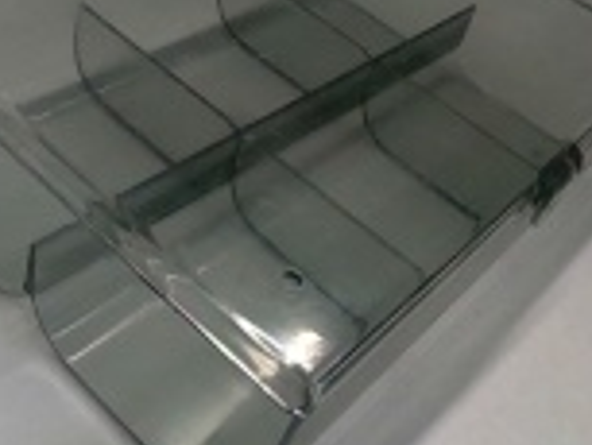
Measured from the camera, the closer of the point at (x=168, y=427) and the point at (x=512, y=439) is the point at (x=168, y=427).
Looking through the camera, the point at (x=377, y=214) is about 232 mm away.
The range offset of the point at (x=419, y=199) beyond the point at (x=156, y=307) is 99 mm.
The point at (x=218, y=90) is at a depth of 250 mm.
